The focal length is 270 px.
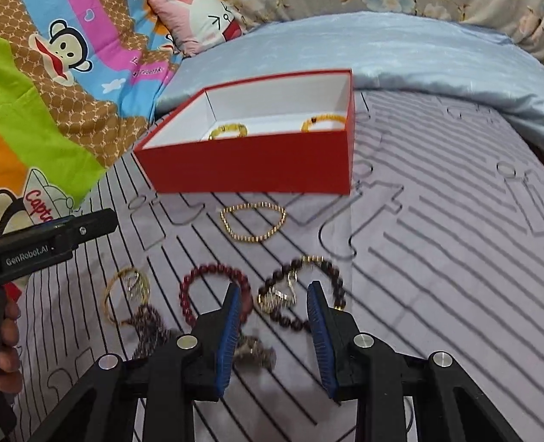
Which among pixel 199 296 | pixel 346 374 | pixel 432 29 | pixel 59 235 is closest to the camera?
pixel 346 374

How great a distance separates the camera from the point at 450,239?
6.95 inches

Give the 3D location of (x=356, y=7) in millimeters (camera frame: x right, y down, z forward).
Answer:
(356, -910, 819)

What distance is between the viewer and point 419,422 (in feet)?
0.18

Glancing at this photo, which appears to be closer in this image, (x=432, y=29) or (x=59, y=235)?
(x=59, y=235)

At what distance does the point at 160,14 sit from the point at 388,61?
34.68 inches

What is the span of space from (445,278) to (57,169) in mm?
528

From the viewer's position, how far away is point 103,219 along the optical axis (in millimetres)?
168

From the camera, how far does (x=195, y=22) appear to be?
0.78m

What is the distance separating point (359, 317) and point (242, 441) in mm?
110

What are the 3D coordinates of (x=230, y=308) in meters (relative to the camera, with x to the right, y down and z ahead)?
(-0.016, 0.035, 0.100)

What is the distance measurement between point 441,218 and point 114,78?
28.84 inches

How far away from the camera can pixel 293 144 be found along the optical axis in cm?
20.7

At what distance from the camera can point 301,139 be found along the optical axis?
0.20 metres

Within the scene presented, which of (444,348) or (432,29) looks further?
(432,29)

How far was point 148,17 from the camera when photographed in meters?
0.70

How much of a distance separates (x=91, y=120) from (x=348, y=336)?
0.59 meters

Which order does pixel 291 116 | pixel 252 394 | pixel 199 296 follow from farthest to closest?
pixel 291 116
pixel 199 296
pixel 252 394

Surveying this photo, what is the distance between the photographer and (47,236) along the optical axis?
0.11 metres

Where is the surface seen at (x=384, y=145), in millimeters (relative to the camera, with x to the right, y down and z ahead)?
(126, -86, 273)

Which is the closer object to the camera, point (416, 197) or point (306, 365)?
point (306, 365)

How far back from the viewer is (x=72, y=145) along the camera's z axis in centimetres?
38.6

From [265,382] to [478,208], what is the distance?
224 millimetres
